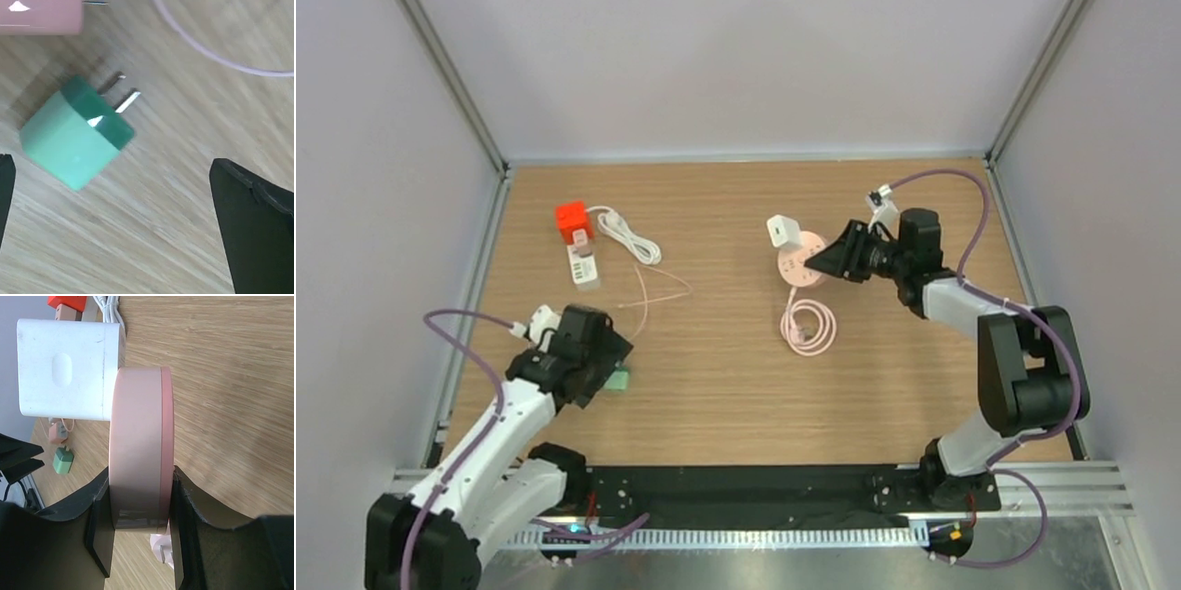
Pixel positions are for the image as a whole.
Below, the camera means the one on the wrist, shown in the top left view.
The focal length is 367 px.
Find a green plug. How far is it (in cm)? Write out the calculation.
Location: (77, 132)
Endpoints: (54, 94), (116, 156)
Apparent size = sqrt((116 - 54)^2 + (156 - 94)^2) = 88 px
Physical size: about 4.3 cm
Depth = focal length * physical size / apparent size = 367 * 4.3 / 88 = 17.9 cm
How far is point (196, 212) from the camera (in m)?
0.262
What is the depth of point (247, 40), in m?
0.223
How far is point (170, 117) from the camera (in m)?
0.223
